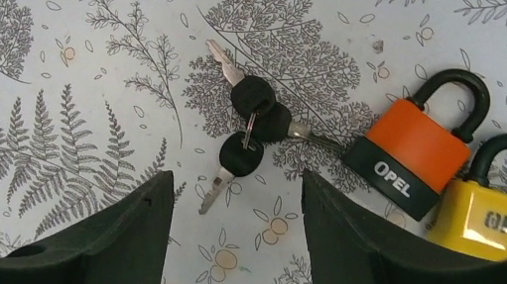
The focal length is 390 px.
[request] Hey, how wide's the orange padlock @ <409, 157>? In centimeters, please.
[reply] 4.1 cm.
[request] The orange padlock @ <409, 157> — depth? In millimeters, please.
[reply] 177 mm.
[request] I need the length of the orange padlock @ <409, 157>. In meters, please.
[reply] 0.072 m.
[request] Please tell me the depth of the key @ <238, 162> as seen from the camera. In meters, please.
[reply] 0.210 m.
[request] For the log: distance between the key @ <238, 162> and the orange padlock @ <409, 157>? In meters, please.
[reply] 0.085 m.
